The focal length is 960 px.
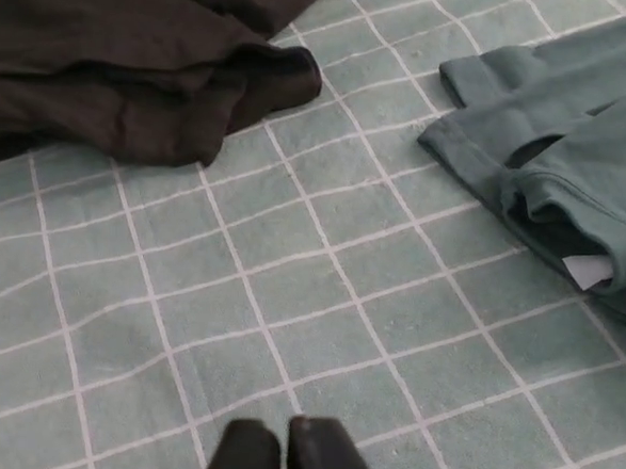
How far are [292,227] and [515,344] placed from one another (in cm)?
13.4

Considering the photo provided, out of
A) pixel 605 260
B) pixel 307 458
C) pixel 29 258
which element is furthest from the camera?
pixel 29 258

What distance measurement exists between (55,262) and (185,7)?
0.634 ft

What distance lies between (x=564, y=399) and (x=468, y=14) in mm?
306

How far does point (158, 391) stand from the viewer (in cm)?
44.5

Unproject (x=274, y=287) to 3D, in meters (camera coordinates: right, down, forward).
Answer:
(-0.019, 0.027, 0.483)

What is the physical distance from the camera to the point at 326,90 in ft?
1.957

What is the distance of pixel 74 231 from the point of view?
53.0 centimetres

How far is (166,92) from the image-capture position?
22.61 inches

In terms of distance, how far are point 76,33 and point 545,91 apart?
0.907ft

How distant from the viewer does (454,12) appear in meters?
0.641

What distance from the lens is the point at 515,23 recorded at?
2.043ft

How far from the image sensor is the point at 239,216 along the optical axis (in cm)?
52.4

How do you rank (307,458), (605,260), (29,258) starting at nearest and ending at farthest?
(307,458), (605,260), (29,258)

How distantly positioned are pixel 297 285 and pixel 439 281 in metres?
0.071

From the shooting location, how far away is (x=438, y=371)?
1.426ft

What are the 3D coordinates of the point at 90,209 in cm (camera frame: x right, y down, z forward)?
(-12.7, -1.4, 54.5)

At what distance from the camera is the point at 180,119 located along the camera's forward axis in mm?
567

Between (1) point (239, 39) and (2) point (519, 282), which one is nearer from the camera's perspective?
(2) point (519, 282)

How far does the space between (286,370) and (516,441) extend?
0.351ft

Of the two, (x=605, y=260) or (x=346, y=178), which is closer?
(x=605, y=260)

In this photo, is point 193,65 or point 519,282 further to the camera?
point 193,65

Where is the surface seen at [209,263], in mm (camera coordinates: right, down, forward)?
(-54, 15, 499)
